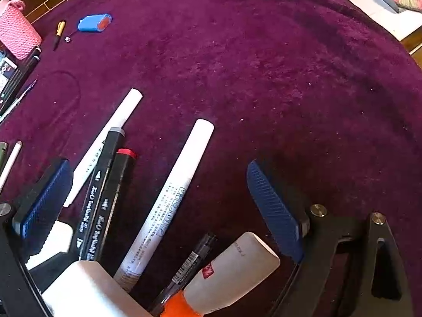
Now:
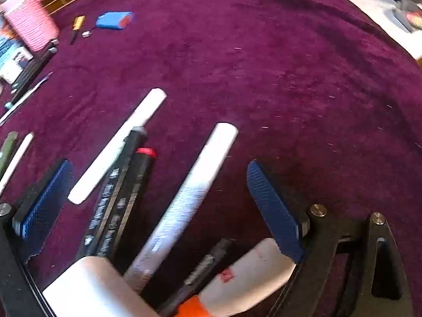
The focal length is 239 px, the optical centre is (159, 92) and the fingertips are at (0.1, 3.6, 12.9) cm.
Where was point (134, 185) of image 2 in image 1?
[117, 185]
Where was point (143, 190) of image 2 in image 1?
[125, 191]
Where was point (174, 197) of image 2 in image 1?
[157, 195]
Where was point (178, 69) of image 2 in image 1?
[157, 66]
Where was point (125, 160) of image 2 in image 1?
[107, 161]
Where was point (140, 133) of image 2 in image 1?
[120, 133]
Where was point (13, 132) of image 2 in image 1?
[2, 143]
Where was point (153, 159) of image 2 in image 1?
[133, 159]
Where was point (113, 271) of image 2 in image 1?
[105, 273]
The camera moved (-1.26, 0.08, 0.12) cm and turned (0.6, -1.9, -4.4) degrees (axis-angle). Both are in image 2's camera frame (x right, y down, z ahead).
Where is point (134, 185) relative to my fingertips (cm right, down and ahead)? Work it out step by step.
Same point in image 1: (117, 185)
Lens distortion: too large to triangulate
Depth by eye ~ 16.0 cm
Right of the camera ~ -1.8 cm
Down from the camera ~ 6.6 cm
From the fingertips = (right, down, depth) - fingertips = (-1.8, 6.6, 16.0) - (0.1, 3.6, 12.9) = (-1.9, 3.0, 3.1) cm
Would closing now pinch that exact spot? no
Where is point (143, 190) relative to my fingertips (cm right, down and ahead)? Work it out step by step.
Same point in image 1: (125, 191)
Lens distortion: small
With the camera's turn undone = (125, 191) rotated by (-0.6, 1.9, 4.4) degrees = (125, 191)
Parallax in x = 125 - 143 = -18 px
Pixels from centre = 125 - 159 = -34 px
Depth = (focal length * move right - pixels from centre * move ahead) / parallax = (239 * (-1.26) - (-34) * 0.12) / (-18) = (-301.14 - (-4.08)) / (-18) = -297.06 / (-18) = 16.5 cm
Right of the camera ~ -1.2 cm
Down from the camera ~ 7.2 cm
From the fingertips = (right, down, depth) - fingertips = (-1.2, 7.2, 16.5) - (0.1, 3.6, 12.9) = (-1.3, 3.6, 3.6) cm
Would closing now pinch that exact spot? no
